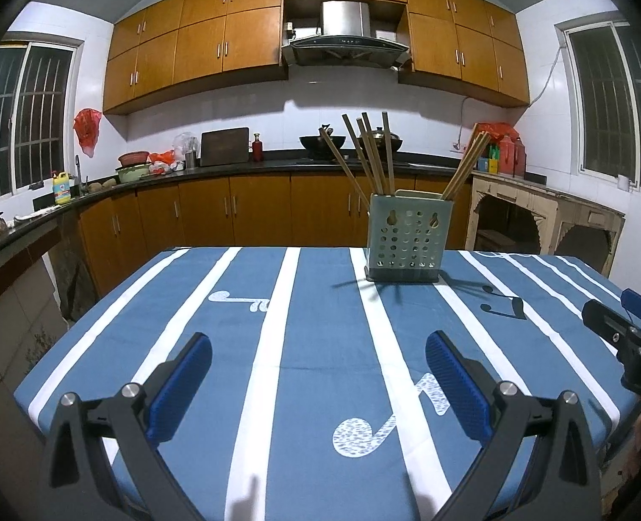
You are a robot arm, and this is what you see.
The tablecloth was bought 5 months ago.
**how far away is the blue striped tablecloth located at x=321, y=325 from the dark kitchen counter located at x=236, y=166**
158 centimetres.

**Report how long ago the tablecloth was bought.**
5 months

**I need to know which of the spot at pixel x=476, y=422 and the dark kitchen counter located at x=236, y=166 is farther from the camera.**
The dark kitchen counter located at x=236, y=166.

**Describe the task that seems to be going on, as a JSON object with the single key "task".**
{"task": "handling chopsticks and a utensil holder on a table"}

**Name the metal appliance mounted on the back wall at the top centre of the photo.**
a range hood

**What's the distance from my viewpoint to the spot at pixel x=530, y=234?**
126 centimetres.

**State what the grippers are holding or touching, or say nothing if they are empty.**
nothing

**Which has the lower depth value, the blue striped tablecloth located at x=321, y=325 or the pale green perforated utensil holder located at x=409, y=236?**
The blue striped tablecloth.

